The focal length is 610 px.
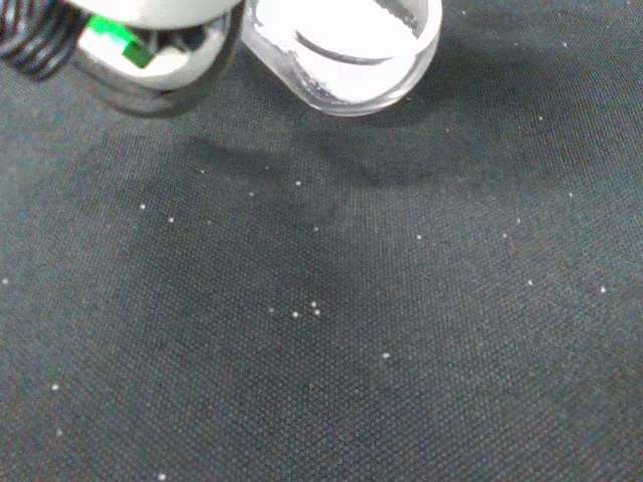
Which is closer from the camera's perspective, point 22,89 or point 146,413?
point 146,413

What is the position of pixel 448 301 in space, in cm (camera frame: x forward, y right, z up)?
(9.9, 2.0, -1.0)

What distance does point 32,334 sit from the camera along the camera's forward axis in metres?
0.10

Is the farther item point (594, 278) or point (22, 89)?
point (22, 89)

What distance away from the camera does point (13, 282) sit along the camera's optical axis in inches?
4.13

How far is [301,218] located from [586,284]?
0.05 m

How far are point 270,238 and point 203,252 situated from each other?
12 millimetres

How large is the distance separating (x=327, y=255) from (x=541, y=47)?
7.8cm

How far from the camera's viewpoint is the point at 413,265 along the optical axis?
104 millimetres

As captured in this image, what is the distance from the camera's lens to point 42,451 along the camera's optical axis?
8.6 cm

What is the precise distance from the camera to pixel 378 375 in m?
0.09

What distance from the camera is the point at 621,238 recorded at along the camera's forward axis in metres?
0.11

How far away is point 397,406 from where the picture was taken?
88mm

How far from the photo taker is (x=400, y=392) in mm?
89

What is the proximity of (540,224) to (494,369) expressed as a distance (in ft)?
0.10

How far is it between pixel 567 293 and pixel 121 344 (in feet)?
0.23

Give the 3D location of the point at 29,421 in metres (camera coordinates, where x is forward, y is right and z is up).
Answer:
(0.089, -0.042, -0.026)

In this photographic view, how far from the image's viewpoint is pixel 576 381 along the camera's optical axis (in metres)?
0.09

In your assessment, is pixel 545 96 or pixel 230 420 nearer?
pixel 230 420

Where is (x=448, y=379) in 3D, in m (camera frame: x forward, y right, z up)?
(0.090, 0.018, -0.020)

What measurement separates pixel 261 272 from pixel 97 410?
0.03 meters
